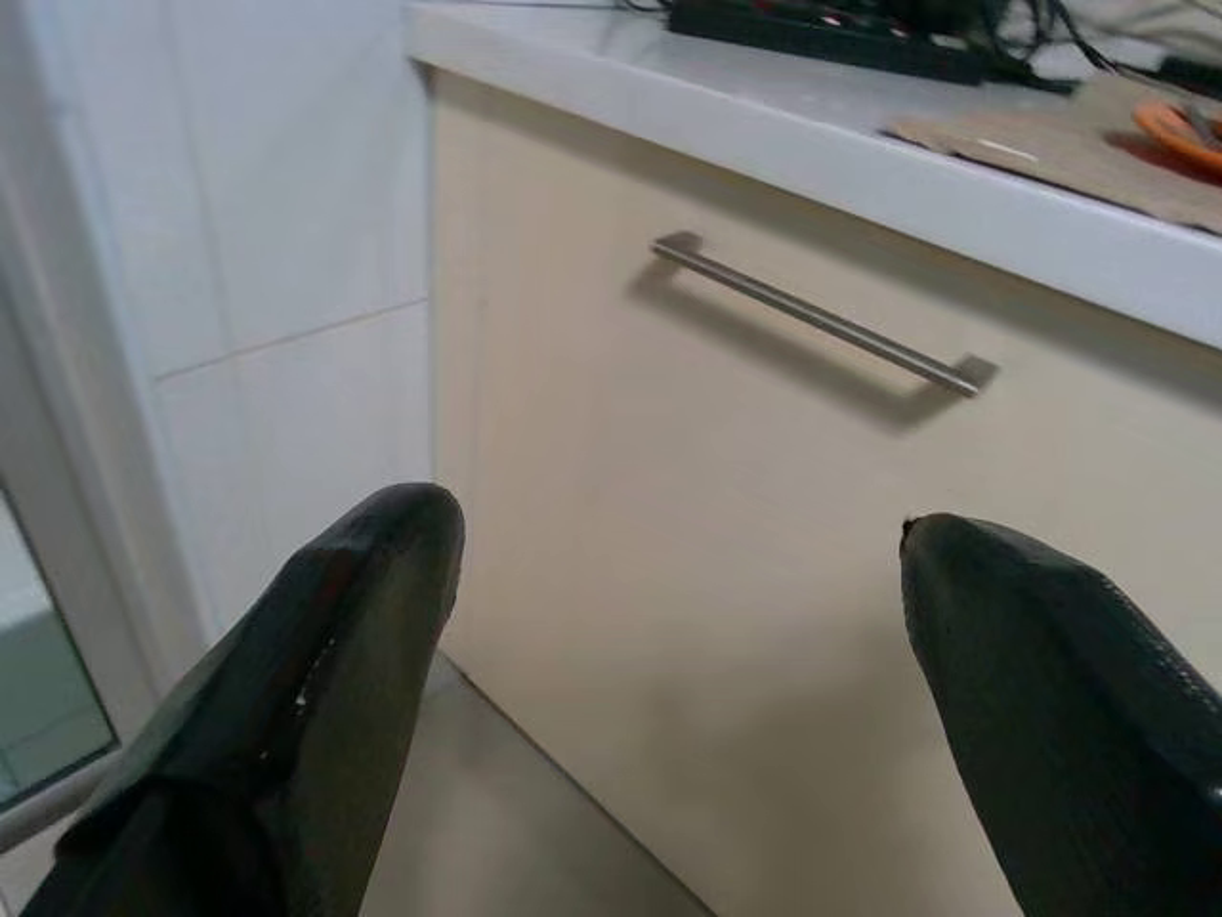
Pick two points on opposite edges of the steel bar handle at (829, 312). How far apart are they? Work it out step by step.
Actual size ≈ 19.5 cm
Opposite edges: (665, 237), (984, 384)
Size in pixels = √((984 − 665)² + (384 − 237)²) = 351 px
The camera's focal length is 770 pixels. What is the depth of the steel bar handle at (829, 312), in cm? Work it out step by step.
Depth = focal length × actual size ÷ size in pixels = 770 × 19.5 ÷ 351 = 42.8 cm
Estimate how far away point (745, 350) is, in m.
0.46
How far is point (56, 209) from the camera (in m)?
0.46
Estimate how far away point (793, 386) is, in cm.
44.6
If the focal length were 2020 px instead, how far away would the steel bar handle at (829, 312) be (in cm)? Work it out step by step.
Depth = focal length × actual size ÷ size in pixels = 2020 × 19.5 ÷ 351 = 112.2 cm
